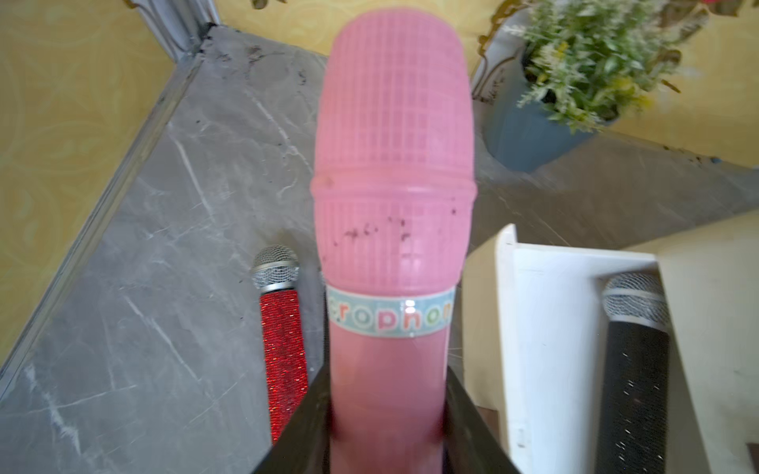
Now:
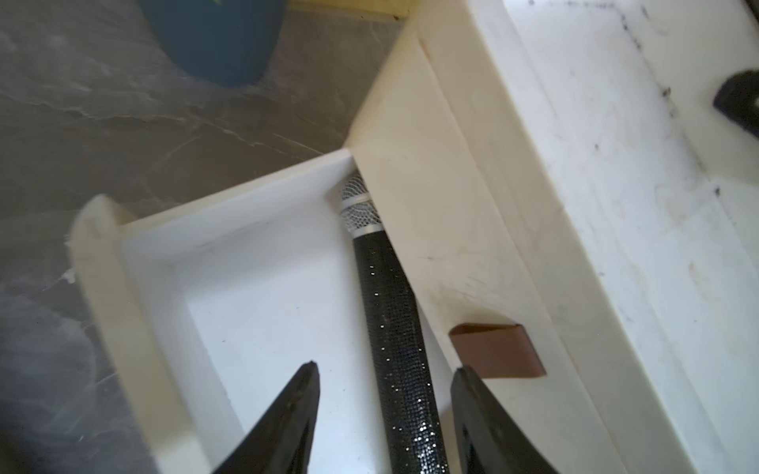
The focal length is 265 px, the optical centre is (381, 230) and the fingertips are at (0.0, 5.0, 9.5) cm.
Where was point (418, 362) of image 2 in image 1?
[656, 452]
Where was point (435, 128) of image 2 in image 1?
out of view
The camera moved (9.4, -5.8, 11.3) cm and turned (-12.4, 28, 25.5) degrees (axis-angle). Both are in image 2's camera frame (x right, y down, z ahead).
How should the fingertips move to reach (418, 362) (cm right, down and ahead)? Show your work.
In image 1: (656, 452)
Lens distortion: small
With the camera's turn undone = (656, 452) rotated by (12.4, -28, -25.5) degrees = (489, 259)
Parallax in y = 259 - 362 = -103 px
Pixels from centre = 259 - 230 = 29 px
Depth = (focal length * move down - pixels from centre * move ahead) / parallax = (265 * (-5.8) - 29 * 11.3) / (-103) = (-1537 - 327.7) / (-103) = -1864.7 / (-103) = 18.1 cm
Right of the camera ~ 2.6 cm
Down from the camera ~ 8.5 cm
From the fingertips = (right, down, depth) - fingertips = (2.6, 8.5, 18.1) - (0.0, 5.0, 9.5) = (2.6, 3.5, 8.6) cm
Would the fingertips close on that exact spot? no
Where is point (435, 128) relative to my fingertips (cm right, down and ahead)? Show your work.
In image 1: out of view, so can't triangulate
Depth by eye ~ 10.4 cm
Right of the camera ~ 2.1 cm
Down from the camera ~ -3.7 cm
From the fingertips = (right, down, depth) - fingertips = (2.1, -3.7, 10.4) - (0.0, 5.0, 9.5) = (2.1, -8.7, 0.9) cm
Would the fingertips close on that exact spot? no
